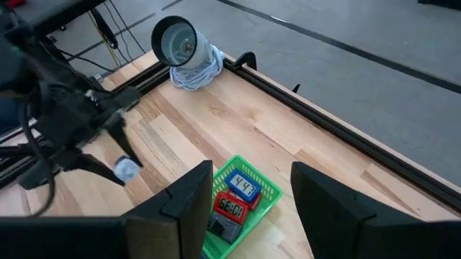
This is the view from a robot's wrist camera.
Q: The green tray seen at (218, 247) left of the gripper? True or false?
A: true
Q: Given the gripper's current pointing direction, how far ahead of the fingertips is the blue clock? (Unit: centimetres)
A: 27.2
Q: Using the camera on the wrist, should the hand be nudged up or down to point right at the blue clock?
A: down
